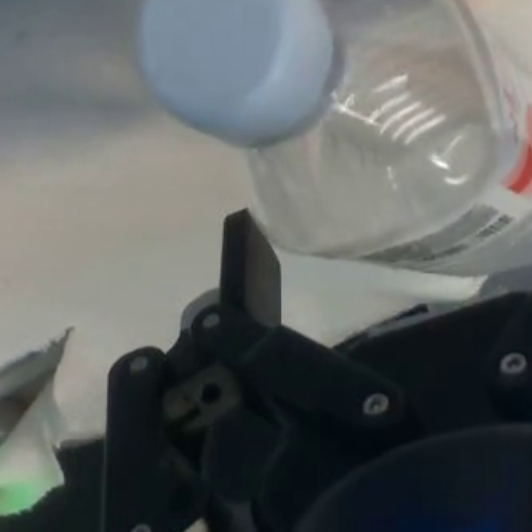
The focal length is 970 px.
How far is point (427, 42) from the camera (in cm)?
20.4
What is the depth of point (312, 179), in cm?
20.3
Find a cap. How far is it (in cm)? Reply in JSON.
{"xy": [235, 34], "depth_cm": 16.0}
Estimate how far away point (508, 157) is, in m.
0.222
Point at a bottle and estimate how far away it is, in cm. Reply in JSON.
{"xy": [387, 127], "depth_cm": 19.4}
